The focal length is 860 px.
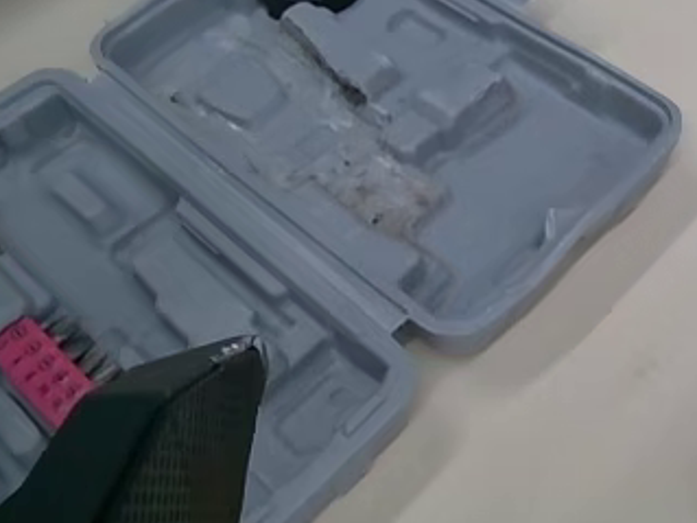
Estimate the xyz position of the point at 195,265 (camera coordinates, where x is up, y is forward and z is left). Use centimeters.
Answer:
(-0.1, 28.7, 4.9)

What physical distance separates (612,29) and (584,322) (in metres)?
0.14

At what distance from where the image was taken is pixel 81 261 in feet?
0.99

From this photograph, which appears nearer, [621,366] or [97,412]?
[97,412]

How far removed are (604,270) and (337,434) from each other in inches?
4.15

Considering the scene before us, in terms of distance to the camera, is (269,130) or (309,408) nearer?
(309,408)

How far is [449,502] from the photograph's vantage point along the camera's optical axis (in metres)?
0.24

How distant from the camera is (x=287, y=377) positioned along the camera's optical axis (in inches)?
10.25

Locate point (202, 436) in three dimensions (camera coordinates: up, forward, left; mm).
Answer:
(-17, 83, 14)

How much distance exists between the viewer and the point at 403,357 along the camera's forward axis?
0.817 feet

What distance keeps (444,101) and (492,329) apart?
0.322 ft

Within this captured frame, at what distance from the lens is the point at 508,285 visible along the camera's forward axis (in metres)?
0.25

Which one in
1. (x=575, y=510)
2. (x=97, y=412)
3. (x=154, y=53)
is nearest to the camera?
(x=97, y=412)

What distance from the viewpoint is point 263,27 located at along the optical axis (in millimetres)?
362

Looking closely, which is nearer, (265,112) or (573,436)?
(573,436)

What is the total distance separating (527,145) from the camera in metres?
0.30

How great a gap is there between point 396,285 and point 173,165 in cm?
9.8

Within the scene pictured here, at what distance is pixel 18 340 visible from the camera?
27.9 cm

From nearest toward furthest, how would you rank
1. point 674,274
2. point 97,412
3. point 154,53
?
point 97,412 < point 674,274 < point 154,53

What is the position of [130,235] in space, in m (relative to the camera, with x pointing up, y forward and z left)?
(0.009, 0.305, 0.073)

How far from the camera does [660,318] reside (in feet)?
0.86

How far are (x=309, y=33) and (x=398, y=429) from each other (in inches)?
6.79

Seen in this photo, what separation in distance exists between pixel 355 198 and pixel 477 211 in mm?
43
